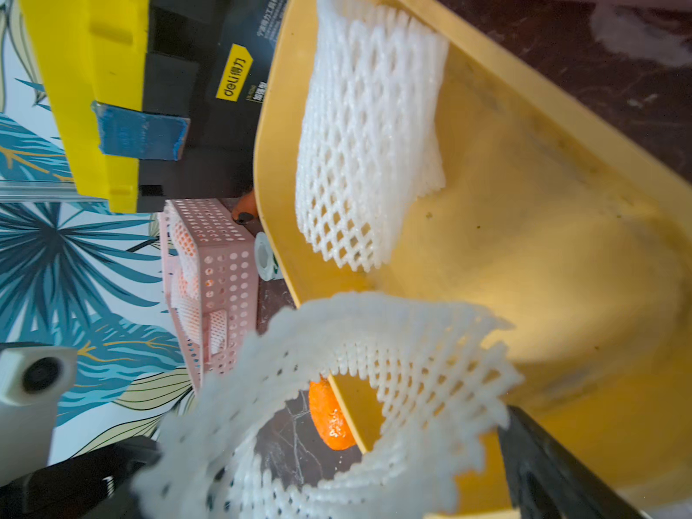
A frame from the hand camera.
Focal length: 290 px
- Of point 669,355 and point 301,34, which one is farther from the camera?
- Farther: point 301,34
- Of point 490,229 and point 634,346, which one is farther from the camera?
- Farther: point 490,229
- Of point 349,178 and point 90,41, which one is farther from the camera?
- Farther: point 90,41
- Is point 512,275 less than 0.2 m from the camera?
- Yes
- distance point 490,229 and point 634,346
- Approximately 0.072 m.
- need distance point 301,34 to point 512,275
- roughly 0.179 m
